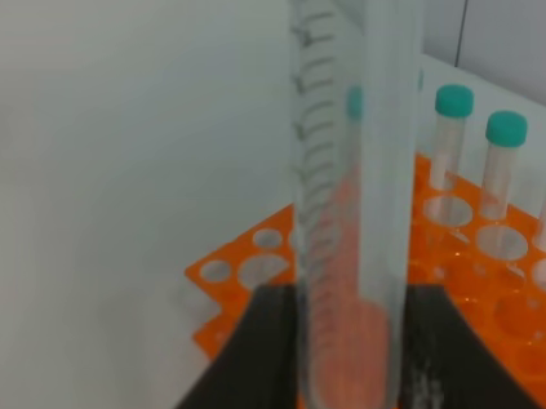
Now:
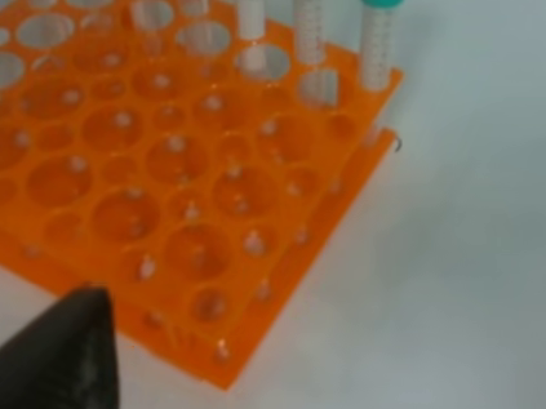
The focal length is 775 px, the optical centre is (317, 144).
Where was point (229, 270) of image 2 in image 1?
out of view
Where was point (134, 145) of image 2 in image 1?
hidden
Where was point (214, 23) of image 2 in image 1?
[511, 230]
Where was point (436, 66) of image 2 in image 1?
out of view
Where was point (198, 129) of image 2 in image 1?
[497, 331]
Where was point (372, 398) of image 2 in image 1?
out of view
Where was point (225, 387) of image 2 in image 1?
out of view
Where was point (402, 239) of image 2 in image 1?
out of view
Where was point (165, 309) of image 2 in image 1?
out of view
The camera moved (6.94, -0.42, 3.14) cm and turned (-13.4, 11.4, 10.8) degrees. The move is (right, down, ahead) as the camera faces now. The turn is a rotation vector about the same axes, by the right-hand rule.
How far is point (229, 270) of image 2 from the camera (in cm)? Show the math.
In image 1: out of view, so can't triangulate
Depth ≈ 30.5 cm
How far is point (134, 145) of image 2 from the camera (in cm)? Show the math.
In image 1: hidden, so can't triangulate
Depth ≈ 34.2 cm
